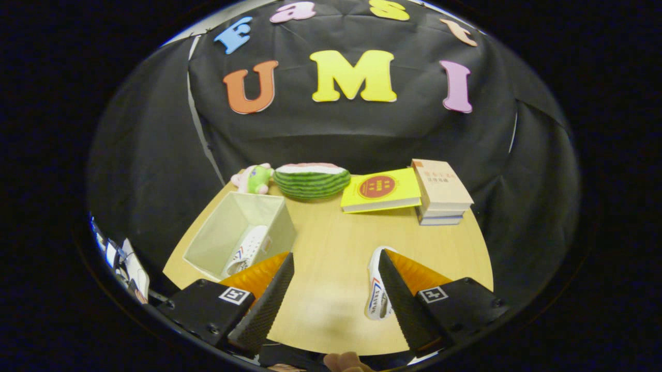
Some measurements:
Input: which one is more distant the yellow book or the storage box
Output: The yellow book is the farther one.
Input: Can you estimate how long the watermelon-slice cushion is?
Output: Around 27.7 centimeters long.
